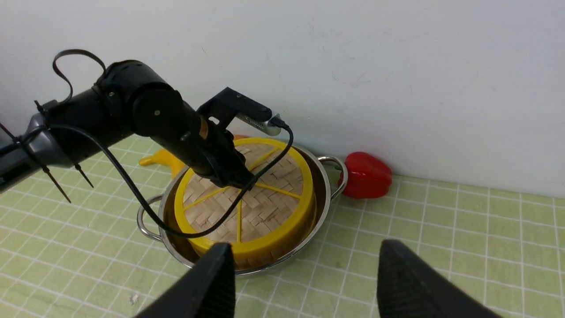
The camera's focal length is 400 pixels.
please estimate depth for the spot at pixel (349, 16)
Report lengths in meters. I'd estimate 0.544 m.
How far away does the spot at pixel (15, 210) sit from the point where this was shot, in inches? It's 31.6 in away.
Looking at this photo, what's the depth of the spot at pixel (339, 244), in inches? The camera is 25.5 in from the spot at pixel (339, 244).
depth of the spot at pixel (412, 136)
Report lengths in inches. It's roughly 26.0 in from the lens.
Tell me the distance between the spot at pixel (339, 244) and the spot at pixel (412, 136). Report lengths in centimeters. Just about 21.3 cm.
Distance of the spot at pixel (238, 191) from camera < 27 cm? No
